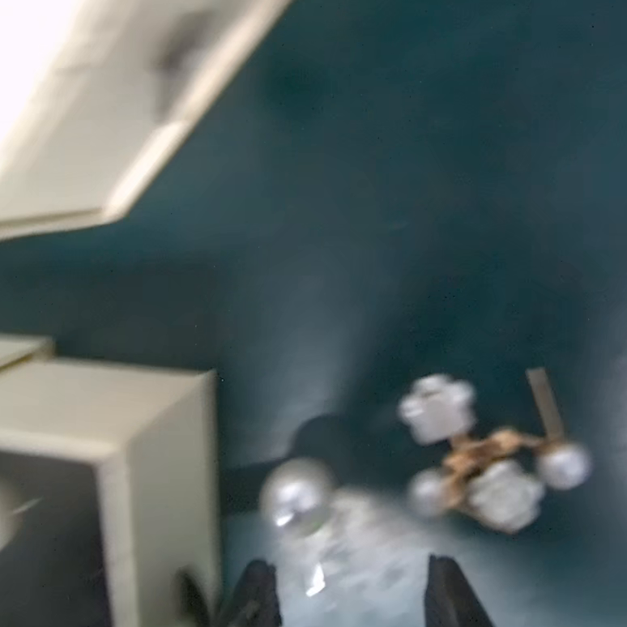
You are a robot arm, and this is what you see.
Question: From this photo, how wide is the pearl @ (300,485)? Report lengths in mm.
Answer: approximately 15 millimeters

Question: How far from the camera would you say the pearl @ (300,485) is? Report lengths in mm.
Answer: approximately 112 millimeters

